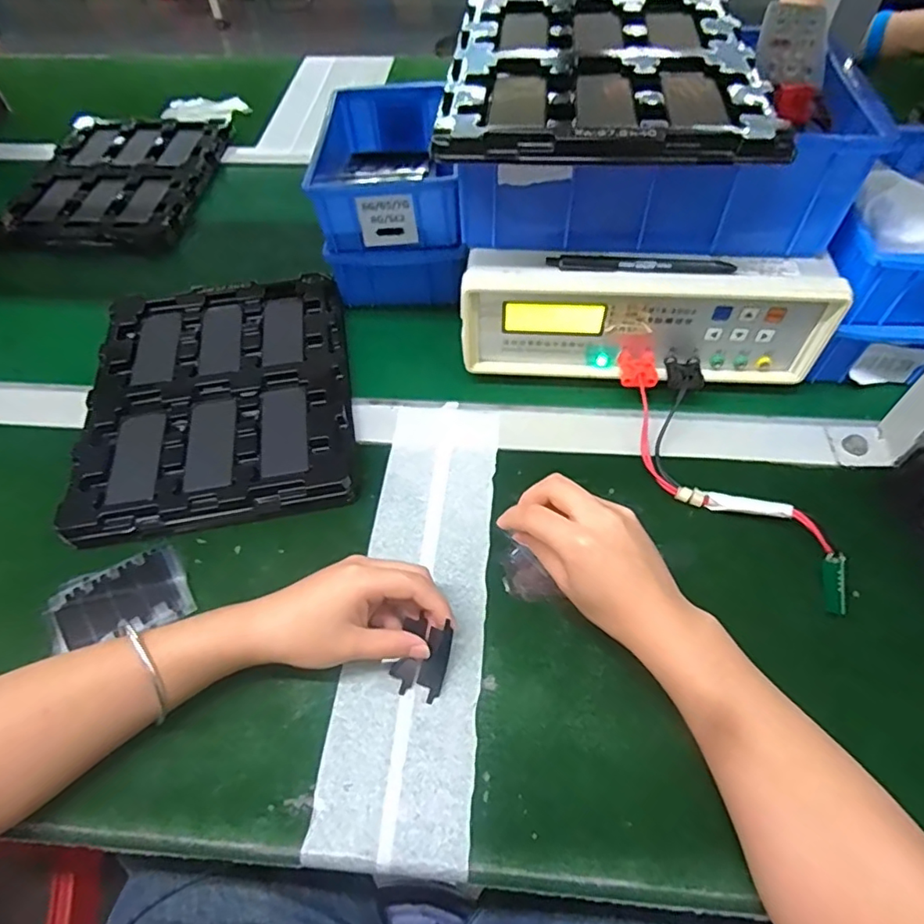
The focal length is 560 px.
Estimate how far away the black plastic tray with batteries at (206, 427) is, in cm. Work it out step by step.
Edges: (74, 446), (356, 446)
True size across the view ≈ 24.8 cm
Size in the image = 356 - 74 = 282 px
Distance from the camera = focal length · true size / size in the image = 560 · 24.8 / 282 = 49.2 cm
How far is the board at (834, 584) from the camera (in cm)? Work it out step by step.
Edges: (833, 552), (835, 614)
True size across the view ≈ 4.1 cm
Size in the image = √((835 - 833)² + (614 - 552)²) = 62 px
Distance from the camera = focal length · true size / size in the image = 560 · 4.1 / 62 = 37.0 cm
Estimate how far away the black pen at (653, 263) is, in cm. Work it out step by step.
Edges: (546, 261), (736, 267)
True size across the view ≈ 14.4 cm
Size in the image = √((736 - 546)² + (267 - 261)²) = 190 px
Distance from the camera = focal length · true size / size in the image = 560 · 14.4 / 190 = 42.4 cm
